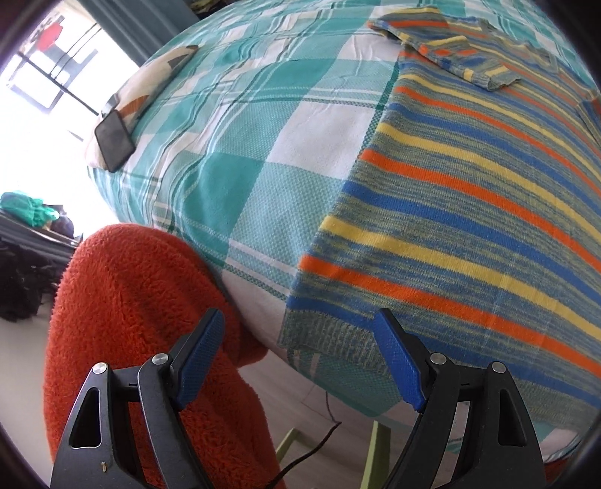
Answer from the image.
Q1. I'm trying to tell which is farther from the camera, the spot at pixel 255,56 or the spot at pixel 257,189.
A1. The spot at pixel 255,56.

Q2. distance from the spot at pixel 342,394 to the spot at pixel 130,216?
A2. ~405 millimeters.

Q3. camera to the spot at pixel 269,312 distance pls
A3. ~174 millimeters.

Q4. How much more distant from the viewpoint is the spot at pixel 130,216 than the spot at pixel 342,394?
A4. ~157 millimeters.

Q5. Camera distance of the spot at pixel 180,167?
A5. ~230 millimeters.

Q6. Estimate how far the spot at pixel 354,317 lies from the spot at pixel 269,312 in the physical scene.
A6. ~70 millimeters.

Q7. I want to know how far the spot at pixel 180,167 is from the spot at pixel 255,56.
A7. ~222 millimeters.

